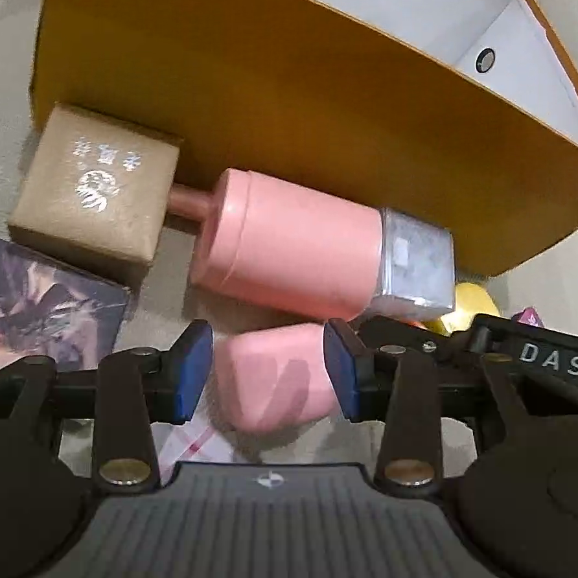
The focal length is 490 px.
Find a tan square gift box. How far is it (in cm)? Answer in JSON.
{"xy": [95, 188], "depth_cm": 15.6}
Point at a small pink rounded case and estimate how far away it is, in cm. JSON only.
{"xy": [267, 381], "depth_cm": 16.2}
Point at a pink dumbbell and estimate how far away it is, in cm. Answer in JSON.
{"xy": [286, 236], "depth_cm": 17.6}
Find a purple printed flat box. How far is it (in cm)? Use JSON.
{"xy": [8, 301], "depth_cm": 14.6}
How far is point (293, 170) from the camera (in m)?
0.204
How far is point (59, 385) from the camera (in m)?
0.087
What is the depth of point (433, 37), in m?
0.357
